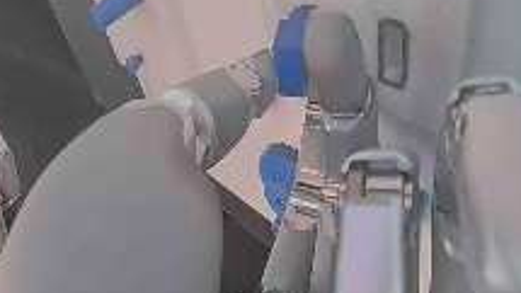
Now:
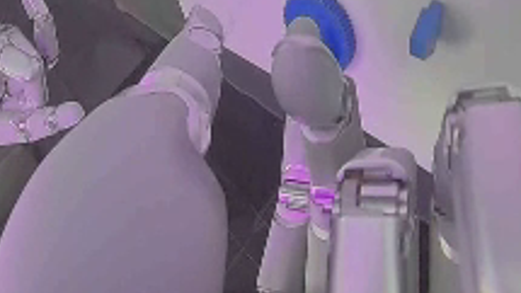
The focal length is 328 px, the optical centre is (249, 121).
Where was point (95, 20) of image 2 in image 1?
[76, 105]
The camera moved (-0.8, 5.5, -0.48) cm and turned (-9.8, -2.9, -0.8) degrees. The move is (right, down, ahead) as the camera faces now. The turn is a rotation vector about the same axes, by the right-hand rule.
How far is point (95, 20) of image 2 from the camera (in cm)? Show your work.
Same point in image 1: (76, 105)
Lens distortion: too large to triangulate
Estimated depth ~ 115.3 cm
